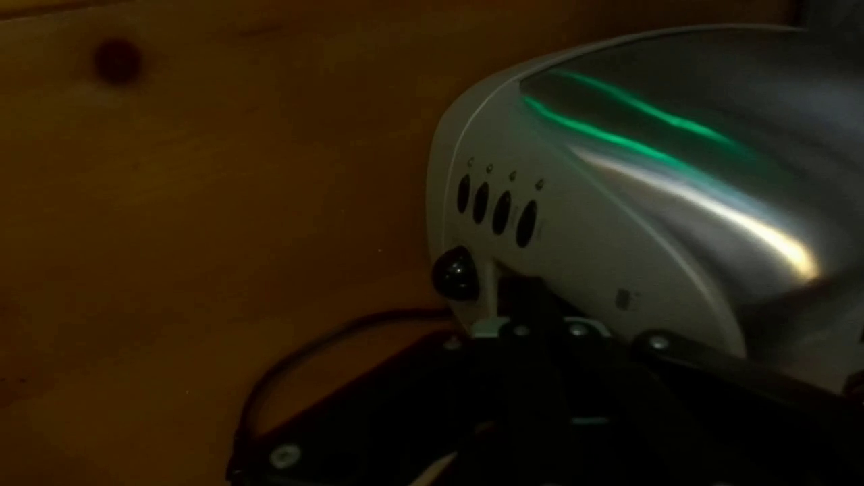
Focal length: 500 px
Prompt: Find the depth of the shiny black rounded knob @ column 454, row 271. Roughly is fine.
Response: It's roughly 21 centimetres from the lens.

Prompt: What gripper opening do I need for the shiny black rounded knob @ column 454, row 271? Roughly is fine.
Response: My estimate is 2 centimetres.

